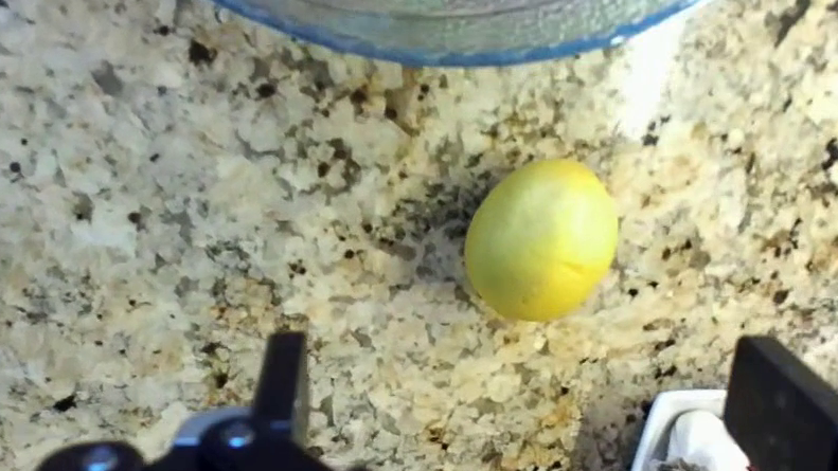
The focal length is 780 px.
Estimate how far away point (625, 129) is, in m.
0.344
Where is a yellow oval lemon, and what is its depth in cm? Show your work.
Pixel: (541, 239)
Edge pixels: (491, 309), (594, 172)
Span in pixels = sqrt((594 - 491)^2 + (309 - 172)^2) = 171 px
True span ≈ 6.8 cm
Distance from the camera = focal length * true span / span in pixels = 780 * 6.8 / 171 = 31.0 cm
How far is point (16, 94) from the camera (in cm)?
29.6
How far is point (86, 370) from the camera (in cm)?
34.8
